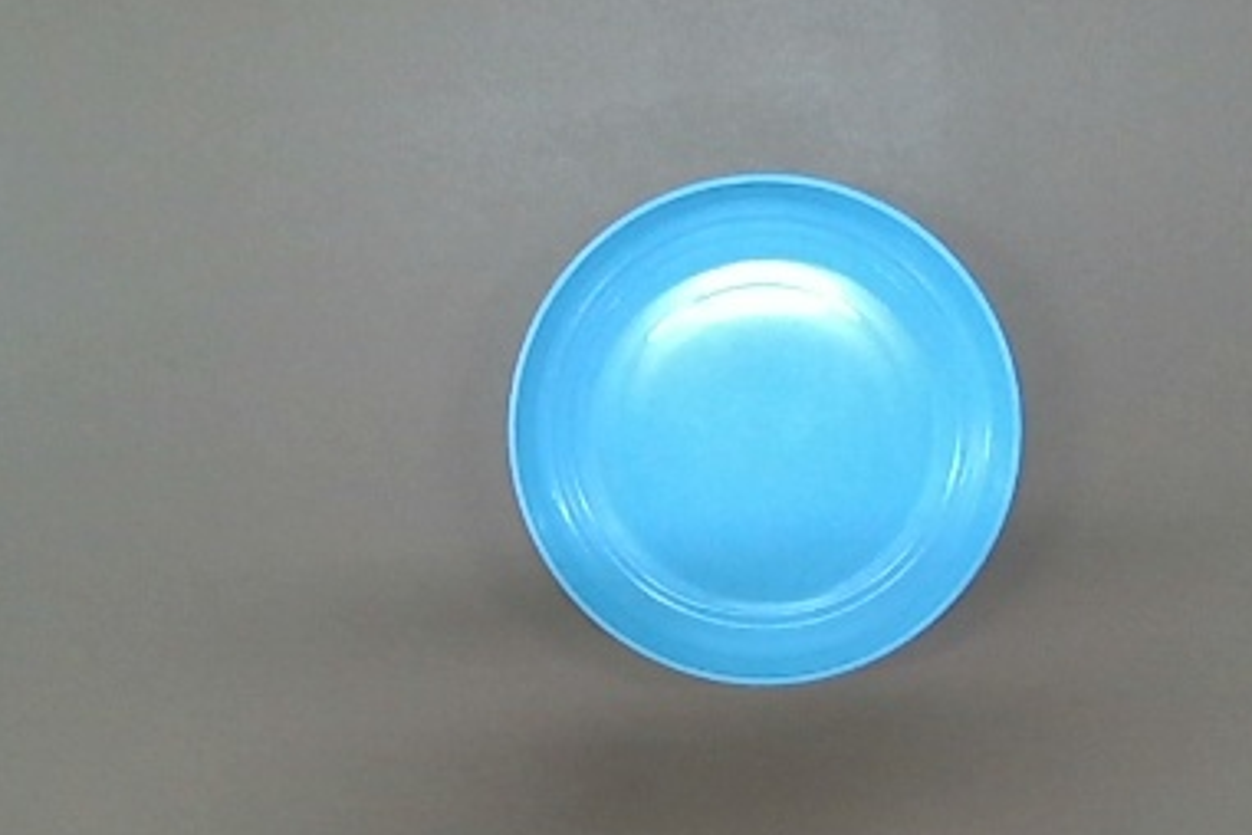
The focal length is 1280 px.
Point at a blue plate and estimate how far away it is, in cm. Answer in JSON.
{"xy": [764, 386], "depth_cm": 50.7}
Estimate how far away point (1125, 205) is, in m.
0.498
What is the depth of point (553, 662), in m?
0.532
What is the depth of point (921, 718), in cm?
53.2
